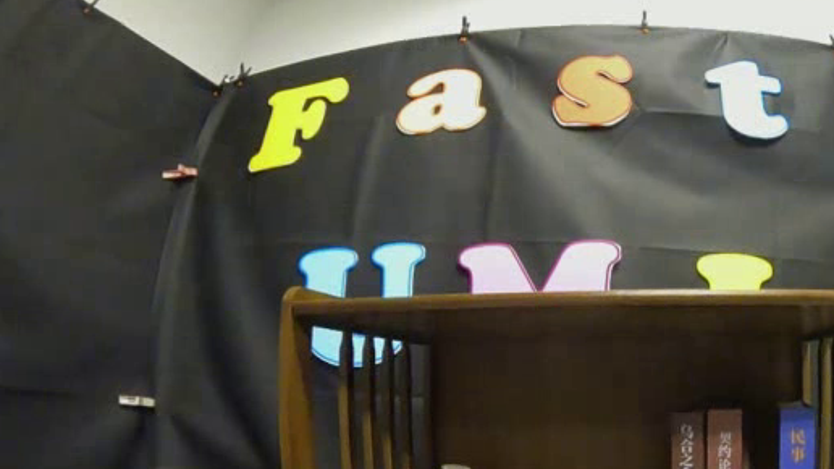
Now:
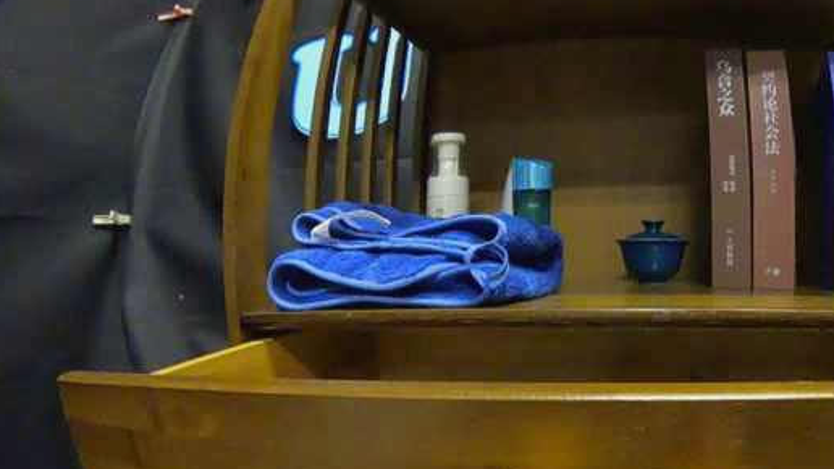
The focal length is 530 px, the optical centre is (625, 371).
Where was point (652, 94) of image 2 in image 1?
[632, 405]
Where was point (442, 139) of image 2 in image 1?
out of view
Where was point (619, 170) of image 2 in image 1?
out of view
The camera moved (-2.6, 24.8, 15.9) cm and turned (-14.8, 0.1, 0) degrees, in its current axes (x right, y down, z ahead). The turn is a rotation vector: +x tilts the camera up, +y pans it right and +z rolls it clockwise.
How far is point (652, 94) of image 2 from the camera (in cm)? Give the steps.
Match in image 1: (632, 405)
Lens distortion: too large to triangulate
Estimated depth ≈ 56.4 cm
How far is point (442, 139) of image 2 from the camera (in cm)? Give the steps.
Match in image 1: out of view, so can't triangulate
Estimated depth ≈ 45.7 cm
